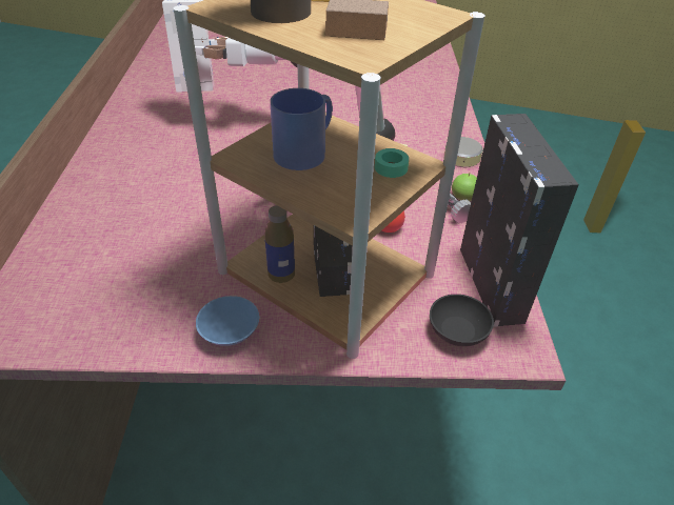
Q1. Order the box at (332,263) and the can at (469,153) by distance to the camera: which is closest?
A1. the box

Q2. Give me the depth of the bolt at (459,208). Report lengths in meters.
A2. 1.123 metres

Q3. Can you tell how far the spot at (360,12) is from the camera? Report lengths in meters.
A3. 0.639 metres

